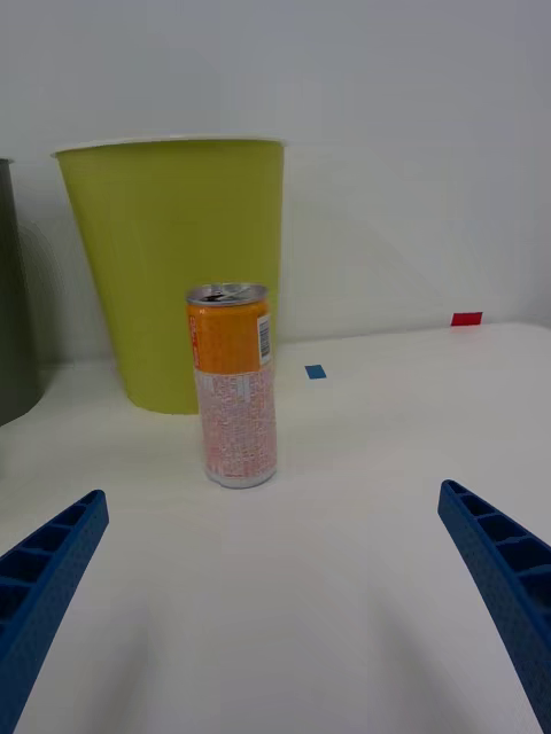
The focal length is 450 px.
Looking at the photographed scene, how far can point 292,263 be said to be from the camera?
551 millimetres

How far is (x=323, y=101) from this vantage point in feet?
1.569

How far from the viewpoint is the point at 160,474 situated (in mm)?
333

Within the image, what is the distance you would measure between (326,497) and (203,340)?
0.132 meters

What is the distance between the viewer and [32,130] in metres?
0.452

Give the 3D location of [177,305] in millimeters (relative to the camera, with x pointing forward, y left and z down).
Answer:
(369, 79, -51)

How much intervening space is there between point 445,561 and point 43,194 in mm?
506

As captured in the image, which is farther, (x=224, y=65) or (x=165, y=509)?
(x=224, y=65)

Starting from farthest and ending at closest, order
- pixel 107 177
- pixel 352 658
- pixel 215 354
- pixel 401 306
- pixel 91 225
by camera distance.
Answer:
1. pixel 401 306
2. pixel 91 225
3. pixel 107 177
4. pixel 215 354
5. pixel 352 658

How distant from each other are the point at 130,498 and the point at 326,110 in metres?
0.436

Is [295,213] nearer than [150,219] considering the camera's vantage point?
No

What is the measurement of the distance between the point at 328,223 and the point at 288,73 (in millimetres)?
159

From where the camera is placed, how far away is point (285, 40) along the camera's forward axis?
450 millimetres

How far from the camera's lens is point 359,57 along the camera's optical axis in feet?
1.525

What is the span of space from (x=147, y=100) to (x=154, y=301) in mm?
237

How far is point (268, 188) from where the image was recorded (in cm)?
36.1

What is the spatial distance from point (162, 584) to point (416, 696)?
0.435 feet

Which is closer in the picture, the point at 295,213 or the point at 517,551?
the point at 517,551

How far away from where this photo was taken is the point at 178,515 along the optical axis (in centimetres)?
29.0

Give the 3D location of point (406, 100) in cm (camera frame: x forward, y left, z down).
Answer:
(48.9, -14.6, -29.4)

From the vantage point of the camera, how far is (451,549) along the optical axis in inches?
9.96

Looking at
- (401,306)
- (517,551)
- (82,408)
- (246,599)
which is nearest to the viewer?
(517,551)

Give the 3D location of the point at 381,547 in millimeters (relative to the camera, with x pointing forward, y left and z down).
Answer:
(257, -62, 103)
